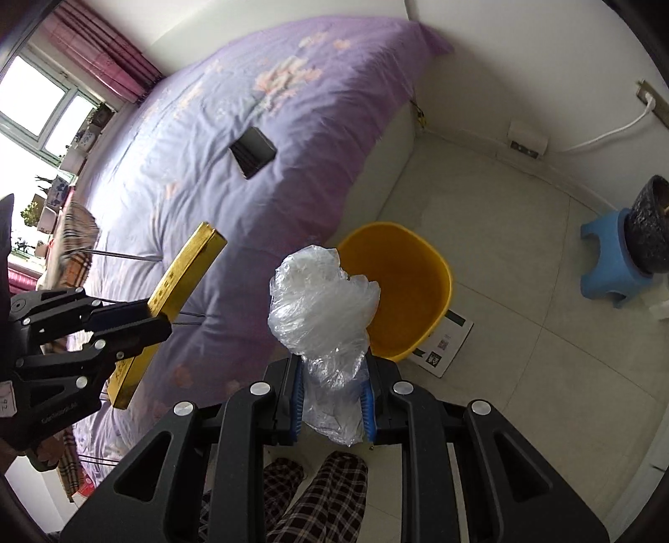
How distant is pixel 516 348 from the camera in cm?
59.6

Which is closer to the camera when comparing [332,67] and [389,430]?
[389,430]

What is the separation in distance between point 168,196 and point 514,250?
101.3 cm

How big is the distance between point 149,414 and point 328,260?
21.57 inches

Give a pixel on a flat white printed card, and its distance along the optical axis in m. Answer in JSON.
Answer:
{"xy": [443, 346], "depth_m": 0.549}

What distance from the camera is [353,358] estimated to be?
90 mm

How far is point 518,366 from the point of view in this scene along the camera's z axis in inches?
22.79

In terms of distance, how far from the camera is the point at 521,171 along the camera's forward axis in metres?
0.715

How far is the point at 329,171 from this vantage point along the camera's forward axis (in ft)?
1.394

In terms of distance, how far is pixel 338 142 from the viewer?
41.5cm

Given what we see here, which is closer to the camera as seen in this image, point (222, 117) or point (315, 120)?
point (315, 120)

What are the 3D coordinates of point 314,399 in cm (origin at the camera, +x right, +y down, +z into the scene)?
(-0.8, 5.0, 9.4)

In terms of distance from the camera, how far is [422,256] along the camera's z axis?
44.4cm

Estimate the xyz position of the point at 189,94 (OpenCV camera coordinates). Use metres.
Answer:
(-0.620, -0.775, 0.766)

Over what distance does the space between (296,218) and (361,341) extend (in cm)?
34.5

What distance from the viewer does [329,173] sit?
426mm

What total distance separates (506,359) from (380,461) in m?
0.487

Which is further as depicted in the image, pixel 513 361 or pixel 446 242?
pixel 446 242
